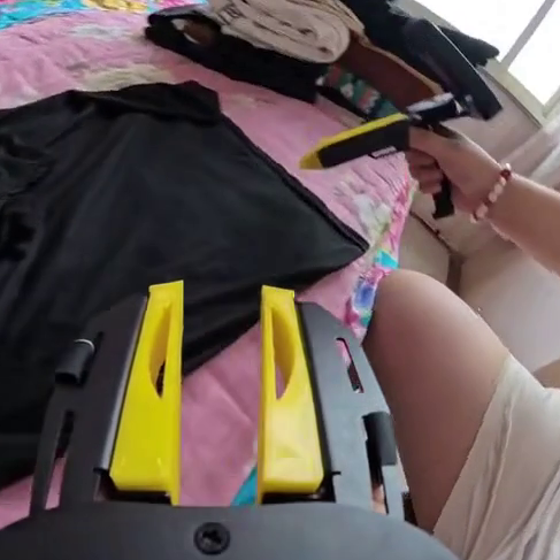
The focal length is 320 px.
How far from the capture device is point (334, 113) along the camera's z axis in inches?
27.39

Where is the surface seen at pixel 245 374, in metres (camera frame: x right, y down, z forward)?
(-0.028, 0.079, 0.263)

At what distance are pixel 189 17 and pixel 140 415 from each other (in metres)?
0.790

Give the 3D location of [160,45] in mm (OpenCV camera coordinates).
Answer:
(-239, -515, 562)

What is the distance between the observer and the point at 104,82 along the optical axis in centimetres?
41.7

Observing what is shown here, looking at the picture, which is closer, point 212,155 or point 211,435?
point 211,435

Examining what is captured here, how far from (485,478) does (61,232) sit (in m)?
0.459

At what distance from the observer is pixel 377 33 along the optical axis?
1.998ft

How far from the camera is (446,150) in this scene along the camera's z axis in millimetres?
295

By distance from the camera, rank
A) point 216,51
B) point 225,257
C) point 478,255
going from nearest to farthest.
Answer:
point 225,257 < point 216,51 < point 478,255

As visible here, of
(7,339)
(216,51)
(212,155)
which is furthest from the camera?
(216,51)

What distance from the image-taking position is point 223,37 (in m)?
0.564

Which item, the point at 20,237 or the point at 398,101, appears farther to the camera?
the point at 398,101

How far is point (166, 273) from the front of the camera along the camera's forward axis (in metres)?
0.268

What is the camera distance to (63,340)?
0.194m

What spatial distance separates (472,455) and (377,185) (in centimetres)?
45.7

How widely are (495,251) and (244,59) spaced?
1.685 m

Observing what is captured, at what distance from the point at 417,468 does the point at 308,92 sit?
71.7cm

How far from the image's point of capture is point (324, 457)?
67 millimetres

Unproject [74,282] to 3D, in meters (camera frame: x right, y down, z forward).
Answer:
(-0.161, 0.001, 0.221)

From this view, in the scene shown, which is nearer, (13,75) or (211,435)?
(211,435)

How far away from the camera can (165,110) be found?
1.320 feet

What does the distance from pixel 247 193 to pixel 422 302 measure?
268 millimetres
